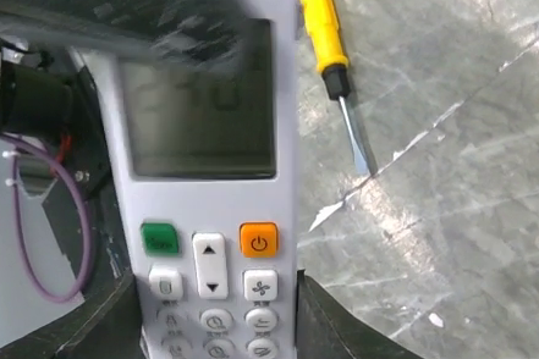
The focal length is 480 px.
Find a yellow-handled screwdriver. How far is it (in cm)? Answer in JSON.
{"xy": [322, 26], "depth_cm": 28.4}
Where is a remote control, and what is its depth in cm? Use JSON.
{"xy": [203, 143], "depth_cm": 11.6}
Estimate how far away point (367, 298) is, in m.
0.278
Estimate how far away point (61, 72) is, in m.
0.464
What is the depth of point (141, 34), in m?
0.092
